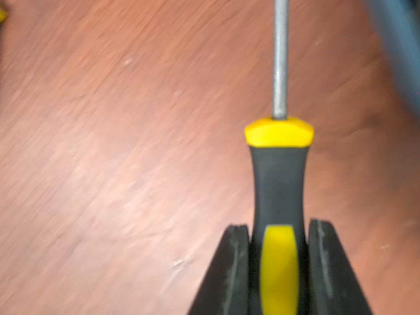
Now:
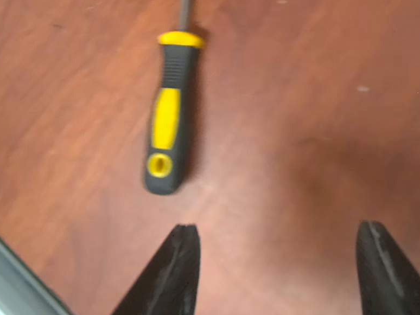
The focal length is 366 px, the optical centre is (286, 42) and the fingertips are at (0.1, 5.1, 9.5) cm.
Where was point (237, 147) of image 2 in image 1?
[24, 99]
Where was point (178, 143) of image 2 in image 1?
out of view
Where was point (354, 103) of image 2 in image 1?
[119, 71]
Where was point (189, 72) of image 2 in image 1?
out of view
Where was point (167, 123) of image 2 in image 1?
out of view
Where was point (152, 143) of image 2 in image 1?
out of view
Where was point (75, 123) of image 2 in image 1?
out of view
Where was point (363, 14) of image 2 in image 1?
[136, 6]
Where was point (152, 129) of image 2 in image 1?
out of view
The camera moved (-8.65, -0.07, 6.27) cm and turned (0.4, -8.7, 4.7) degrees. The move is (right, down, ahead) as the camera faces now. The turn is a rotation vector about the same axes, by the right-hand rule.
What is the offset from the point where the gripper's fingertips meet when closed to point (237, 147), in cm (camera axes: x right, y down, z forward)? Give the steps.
Match in image 1: (24, 99)
Lens distortion: small
With the camera's turn undone = (24, 99) rotated by (-0.4, 8.7, -4.7) degrees = (105, 114)
Disparity in x = 105 − 237 = -132 px
Pixels from centre = 105 − 286 = -181 px
Depth = (focal length × move right − pixels from centre × move ahead) ÷ disparity = (366 × (-8.65) − (-181) × 6.27) ÷ (-132) = (-3165.9 − (-1134.87)) ÷ (-132) = -2031.03 ÷ (-132) = 15.4 cm
Right of the camera ≈ -2.1 cm
Down from the camera ≈ 4.1 cm
Offset = (right, down, depth) − fingertips = (-2.1, 4.1, 15.4) − (0.1, 5.1, 9.5) = (-2.2, -1.0, 5.9) cm
Between the fingers? no
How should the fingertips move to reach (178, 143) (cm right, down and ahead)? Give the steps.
Match in image 1: out of view, so can't triangulate
Depth by eye ≈ 14.7 cm
Right of the camera ≈ -4.4 cm
Down from the camera ≈ 3.8 cm
Offset = (right, down, depth) − fingertips = (-4.4, 3.8, 14.7) − (0.1, 5.1, 9.5) = (-4.5, -1.3, 5.2) cm
Between the fingers? no
